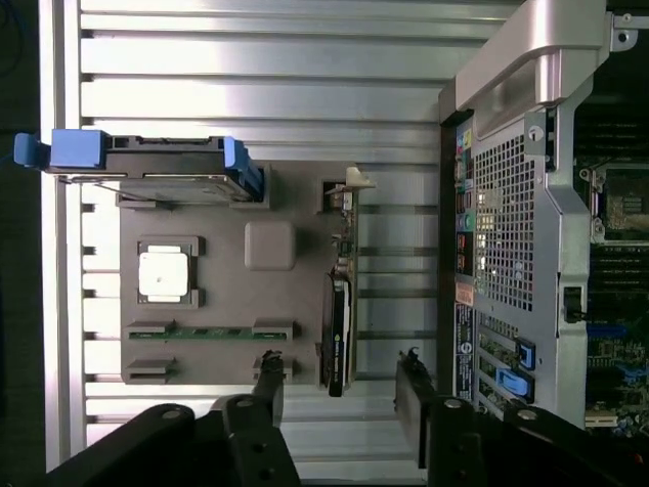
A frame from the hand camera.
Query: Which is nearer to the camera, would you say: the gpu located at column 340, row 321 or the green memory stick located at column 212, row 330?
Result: gpu
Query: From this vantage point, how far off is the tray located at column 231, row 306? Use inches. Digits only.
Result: 14.6
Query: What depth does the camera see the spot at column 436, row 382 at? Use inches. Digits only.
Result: 14.8
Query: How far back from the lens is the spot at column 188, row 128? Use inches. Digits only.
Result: 14.8
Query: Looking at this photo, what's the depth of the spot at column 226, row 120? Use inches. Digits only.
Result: 14.8
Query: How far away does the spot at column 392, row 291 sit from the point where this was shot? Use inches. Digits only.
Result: 15.1
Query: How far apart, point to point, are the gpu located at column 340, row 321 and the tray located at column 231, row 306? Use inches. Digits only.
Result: 4.8
